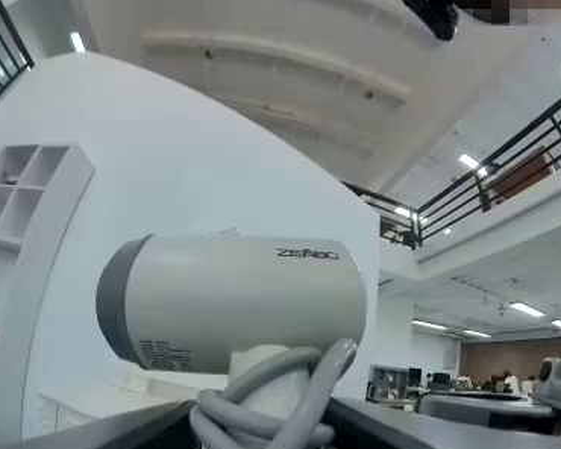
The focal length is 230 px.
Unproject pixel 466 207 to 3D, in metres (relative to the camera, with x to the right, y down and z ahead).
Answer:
(3.015, -0.445, 3.336)

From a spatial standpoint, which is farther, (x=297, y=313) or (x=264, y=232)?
(x=264, y=232)

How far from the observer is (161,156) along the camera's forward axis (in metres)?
1.408

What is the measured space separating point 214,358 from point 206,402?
2.1 centimetres

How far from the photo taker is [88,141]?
54.16 inches

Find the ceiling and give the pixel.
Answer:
(275, 37)

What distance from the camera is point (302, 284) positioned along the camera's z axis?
10.2cm

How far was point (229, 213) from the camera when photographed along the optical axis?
1305 mm

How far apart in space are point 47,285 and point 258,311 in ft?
5.089

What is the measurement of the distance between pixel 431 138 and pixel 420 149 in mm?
331

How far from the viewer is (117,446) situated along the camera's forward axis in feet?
0.128

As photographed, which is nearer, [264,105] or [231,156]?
[231,156]

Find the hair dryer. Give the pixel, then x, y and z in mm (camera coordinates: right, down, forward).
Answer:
(232, 302), at (-21, 34, 96)

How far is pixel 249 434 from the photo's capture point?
64 mm

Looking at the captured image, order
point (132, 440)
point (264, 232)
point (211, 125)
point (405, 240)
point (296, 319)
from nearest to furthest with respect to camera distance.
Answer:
point (132, 440), point (296, 319), point (264, 232), point (211, 125), point (405, 240)

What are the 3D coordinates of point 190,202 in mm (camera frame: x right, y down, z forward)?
(-513, -142, 1288)

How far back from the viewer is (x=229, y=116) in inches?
67.04

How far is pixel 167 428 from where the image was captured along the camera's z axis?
0.056 meters

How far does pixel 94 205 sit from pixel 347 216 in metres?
1.585
